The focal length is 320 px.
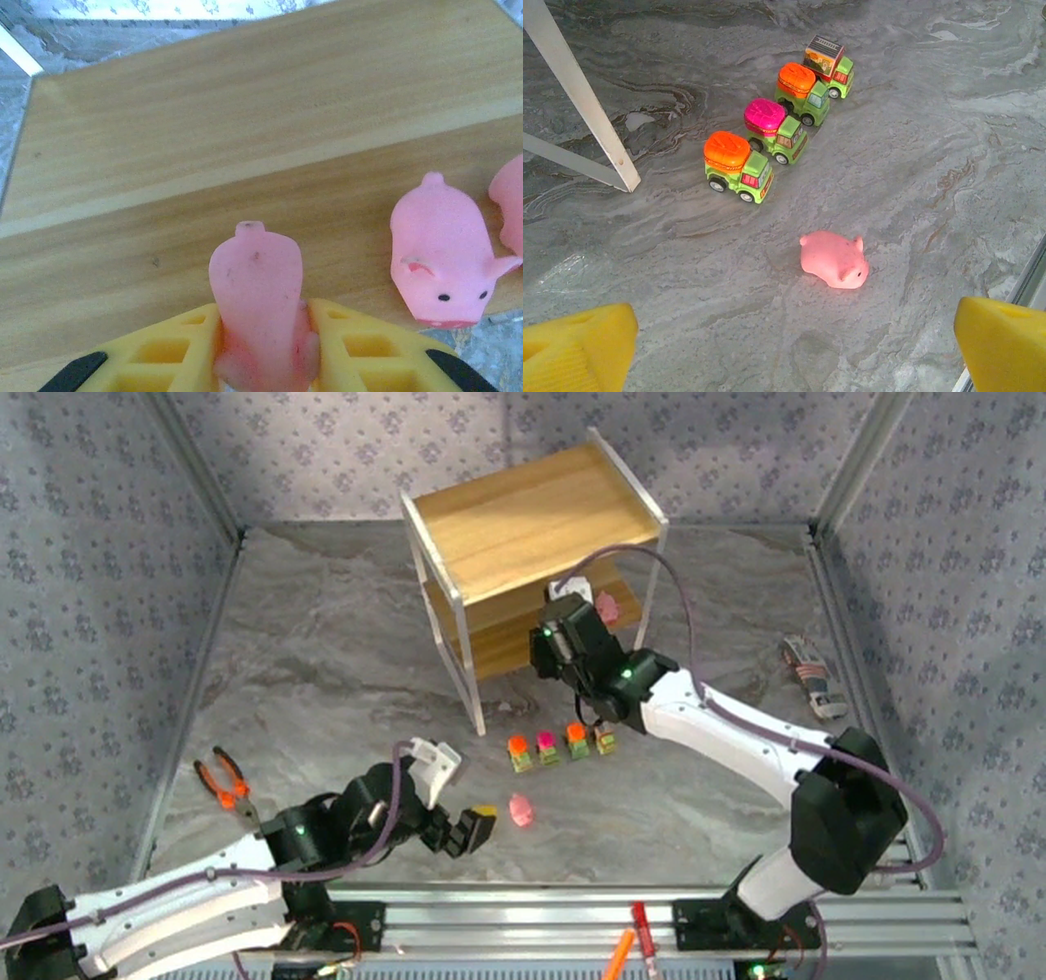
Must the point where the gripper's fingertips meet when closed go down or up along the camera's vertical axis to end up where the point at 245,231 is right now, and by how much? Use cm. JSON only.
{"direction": "up", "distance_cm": 2.6}

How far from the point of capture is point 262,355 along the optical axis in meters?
0.074

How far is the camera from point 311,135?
15.7 cm

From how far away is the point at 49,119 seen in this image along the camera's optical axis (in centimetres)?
19.2

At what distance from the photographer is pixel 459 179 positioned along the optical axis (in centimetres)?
13.4

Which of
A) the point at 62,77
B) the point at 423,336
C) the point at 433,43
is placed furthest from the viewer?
the point at 62,77

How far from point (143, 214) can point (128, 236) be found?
0.039 feet

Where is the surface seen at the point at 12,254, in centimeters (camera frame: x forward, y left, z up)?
(15.1, 11.9, -2.8)

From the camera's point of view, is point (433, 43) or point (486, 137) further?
point (433, 43)

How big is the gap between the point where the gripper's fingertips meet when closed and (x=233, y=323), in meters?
0.019

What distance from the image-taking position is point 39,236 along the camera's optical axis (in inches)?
6.03

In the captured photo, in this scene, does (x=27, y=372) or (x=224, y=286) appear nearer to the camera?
(x=224, y=286)

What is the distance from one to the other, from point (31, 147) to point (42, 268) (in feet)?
0.262

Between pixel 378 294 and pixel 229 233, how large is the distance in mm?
64

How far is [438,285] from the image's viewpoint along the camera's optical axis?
0.309 ft

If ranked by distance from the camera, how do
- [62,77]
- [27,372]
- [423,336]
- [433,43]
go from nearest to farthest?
[423,336]
[27,372]
[433,43]
[62,77]

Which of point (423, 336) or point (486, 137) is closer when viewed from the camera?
point (423, 336)

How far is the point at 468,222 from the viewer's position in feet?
0.332

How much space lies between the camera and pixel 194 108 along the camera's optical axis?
17.8cm

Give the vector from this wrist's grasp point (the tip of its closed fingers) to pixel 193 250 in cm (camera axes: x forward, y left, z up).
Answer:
(4.4, 3.1, 1.2)

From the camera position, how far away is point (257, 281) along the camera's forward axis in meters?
0.076

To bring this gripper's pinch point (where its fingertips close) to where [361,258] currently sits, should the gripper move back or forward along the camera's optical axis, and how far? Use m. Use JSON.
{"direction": "forward", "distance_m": 0.032}

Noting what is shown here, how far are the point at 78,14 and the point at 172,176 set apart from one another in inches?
21.75

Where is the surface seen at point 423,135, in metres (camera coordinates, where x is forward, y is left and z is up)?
(0.147, -0.075, 0.028)

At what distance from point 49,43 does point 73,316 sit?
567 mm

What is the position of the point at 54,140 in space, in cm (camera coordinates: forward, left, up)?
(18.3, 12.0, 3.2)

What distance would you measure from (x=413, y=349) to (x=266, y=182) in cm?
9.7
